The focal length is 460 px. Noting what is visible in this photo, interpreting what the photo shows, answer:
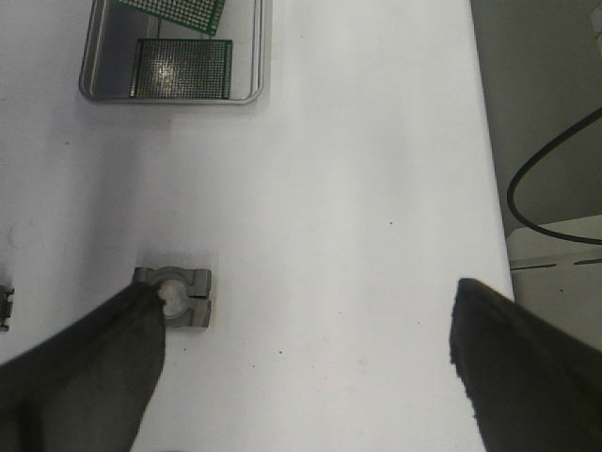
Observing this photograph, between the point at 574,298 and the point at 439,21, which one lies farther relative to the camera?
the point at 574,298

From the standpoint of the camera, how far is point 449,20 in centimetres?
39.6

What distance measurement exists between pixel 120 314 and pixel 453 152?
0.316 metres

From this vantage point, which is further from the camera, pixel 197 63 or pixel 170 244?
pixel 197 63

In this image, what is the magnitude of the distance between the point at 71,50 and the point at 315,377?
1.065 feet

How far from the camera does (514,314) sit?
8.8cm

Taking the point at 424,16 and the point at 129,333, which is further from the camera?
the point at 424,16

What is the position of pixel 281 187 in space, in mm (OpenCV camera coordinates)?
(-15, -13, 351)

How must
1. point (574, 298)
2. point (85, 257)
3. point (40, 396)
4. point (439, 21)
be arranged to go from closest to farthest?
point (40, 396)
point (85, 257)
point (439, 21)
point (574, 298)

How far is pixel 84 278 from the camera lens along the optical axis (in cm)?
33.0

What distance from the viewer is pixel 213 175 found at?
354 mm

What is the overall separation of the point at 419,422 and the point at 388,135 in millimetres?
206

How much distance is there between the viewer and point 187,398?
30.6 cm

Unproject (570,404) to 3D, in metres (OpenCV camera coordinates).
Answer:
(0.039, 0.029, 0.068)

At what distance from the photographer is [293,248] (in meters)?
0.337

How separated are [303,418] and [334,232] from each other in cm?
12.7

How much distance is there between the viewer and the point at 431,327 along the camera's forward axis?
32.1 cm

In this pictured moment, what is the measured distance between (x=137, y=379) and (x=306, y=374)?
0.235m

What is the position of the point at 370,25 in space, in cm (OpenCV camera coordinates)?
(5.8, -15.2, 39.4)

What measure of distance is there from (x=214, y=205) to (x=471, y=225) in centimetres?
19.1

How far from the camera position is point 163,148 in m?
0.360

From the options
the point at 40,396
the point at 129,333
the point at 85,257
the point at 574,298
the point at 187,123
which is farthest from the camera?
the point at 574,298

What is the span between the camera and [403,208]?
346 millimetres
